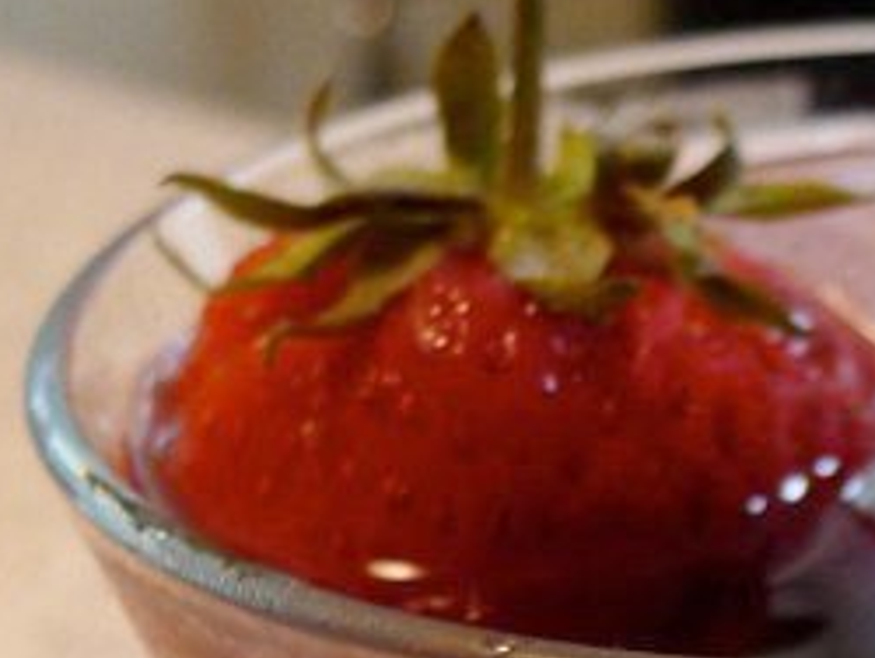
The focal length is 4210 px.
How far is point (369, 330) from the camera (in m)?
0.229
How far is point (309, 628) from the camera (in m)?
0.214
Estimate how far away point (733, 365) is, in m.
0.231
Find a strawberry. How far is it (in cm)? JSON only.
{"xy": [512, 369], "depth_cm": 22.6}
